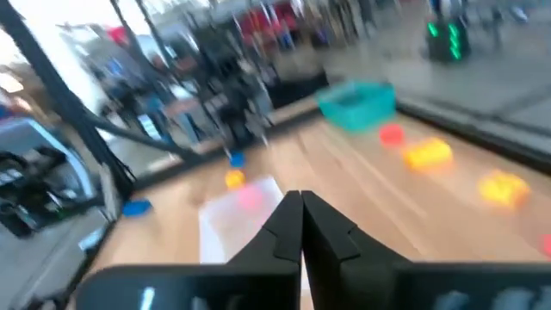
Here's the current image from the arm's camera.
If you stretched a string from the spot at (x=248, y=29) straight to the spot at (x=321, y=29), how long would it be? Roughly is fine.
1.2 m
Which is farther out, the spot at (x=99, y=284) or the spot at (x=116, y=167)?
The spot at (x=116, y=167).
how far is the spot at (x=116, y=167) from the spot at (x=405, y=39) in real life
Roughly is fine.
About 4.5 m, straight-line.
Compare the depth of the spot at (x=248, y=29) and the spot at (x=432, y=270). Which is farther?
The spot at (x=248, y=29) is further.
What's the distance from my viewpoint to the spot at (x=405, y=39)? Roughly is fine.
The depth is 4.2 m.
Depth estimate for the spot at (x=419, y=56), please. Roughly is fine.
Its depth is about 3.6 m.
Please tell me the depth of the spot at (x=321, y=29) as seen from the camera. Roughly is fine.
Its depth is about 4.7 m.
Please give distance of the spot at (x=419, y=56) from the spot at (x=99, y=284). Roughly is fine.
Just about 4.3 m.
